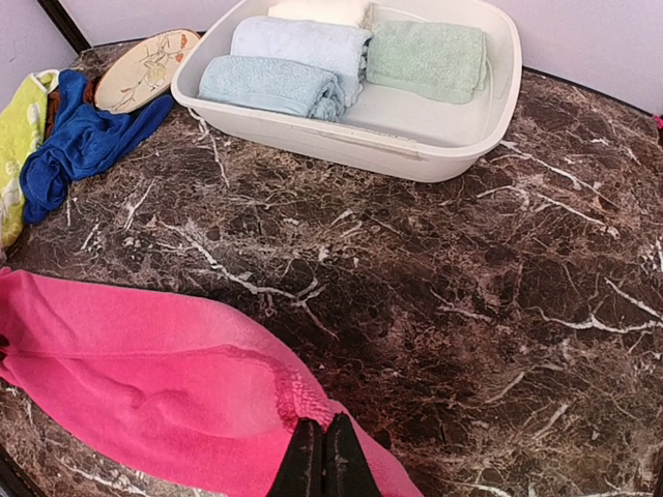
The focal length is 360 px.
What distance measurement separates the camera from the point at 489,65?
0.341 metres

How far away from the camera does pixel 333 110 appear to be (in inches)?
13.14

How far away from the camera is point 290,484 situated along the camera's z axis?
0.198 feet

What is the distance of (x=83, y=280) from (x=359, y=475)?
0.410 metres

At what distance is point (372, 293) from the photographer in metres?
0.301

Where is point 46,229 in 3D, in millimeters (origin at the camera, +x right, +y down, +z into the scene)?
(-391, -28, 398)

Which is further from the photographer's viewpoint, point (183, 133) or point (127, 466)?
point (183, 133)

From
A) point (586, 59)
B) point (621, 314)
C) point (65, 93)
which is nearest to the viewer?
point (621, 314)

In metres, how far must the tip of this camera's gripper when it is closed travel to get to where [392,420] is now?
0.192

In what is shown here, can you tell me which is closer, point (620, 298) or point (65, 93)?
point (620, 298)

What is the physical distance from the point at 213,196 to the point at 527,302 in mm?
328

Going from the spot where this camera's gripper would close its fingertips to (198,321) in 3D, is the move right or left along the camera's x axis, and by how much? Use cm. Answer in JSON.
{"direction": "left", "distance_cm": 10.6}

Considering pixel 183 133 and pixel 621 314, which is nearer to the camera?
pixel 621 314

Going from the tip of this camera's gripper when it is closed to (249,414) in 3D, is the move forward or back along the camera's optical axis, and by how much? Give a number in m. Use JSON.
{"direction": "forward", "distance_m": 0.160}

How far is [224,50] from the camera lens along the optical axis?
0.388 meters

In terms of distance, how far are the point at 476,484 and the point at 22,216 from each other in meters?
0.647

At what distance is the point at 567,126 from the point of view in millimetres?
337

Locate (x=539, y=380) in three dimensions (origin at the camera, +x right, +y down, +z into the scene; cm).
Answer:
(18.4, 11.1, 24.7)

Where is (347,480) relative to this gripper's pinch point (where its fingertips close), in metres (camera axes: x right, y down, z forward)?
(0.005, -0.005, -0.032)

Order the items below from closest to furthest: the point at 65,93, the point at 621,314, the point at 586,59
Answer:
the point at 621,314, the point at 586,59, the point at 65,93

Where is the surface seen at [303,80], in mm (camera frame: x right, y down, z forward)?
(-18, -162, 314)

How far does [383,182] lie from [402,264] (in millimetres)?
87

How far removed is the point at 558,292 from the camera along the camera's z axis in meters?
0.272

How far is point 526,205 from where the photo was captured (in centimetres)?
30.9

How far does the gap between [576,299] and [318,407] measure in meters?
0.294

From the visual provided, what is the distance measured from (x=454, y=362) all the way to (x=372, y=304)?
0.085 meters

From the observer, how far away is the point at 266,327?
30.4 cm
